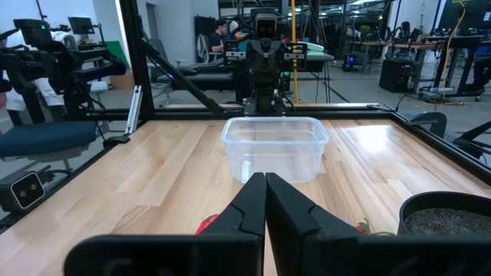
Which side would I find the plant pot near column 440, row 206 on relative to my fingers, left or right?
Compared with the jaws, the plant pot near column 440, row 206 is off to the right.
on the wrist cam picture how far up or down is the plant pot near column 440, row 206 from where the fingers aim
Aligning the fingers with the plant pot near column 440, row 206, as seen in the wrist camera, takes a vertical move of 8.3 cm down.
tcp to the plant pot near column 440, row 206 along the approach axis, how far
Looking down the gripper's axis, the fingertips are behind the plant pot near column 440, row 206 by 9.8 cm.
